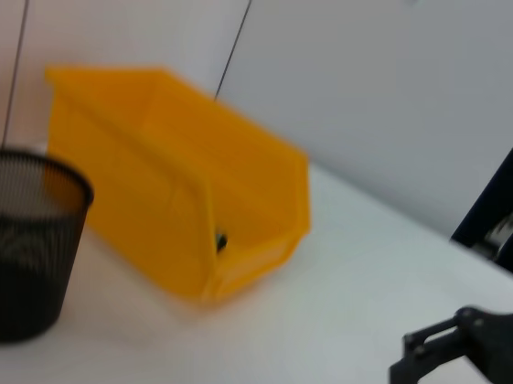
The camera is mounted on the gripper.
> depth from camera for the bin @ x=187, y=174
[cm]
That's 38.6 centimetres.
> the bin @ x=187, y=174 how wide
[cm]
16.6 centimetres, roughly.
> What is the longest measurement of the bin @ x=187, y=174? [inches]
About 9.3 inches, I think.
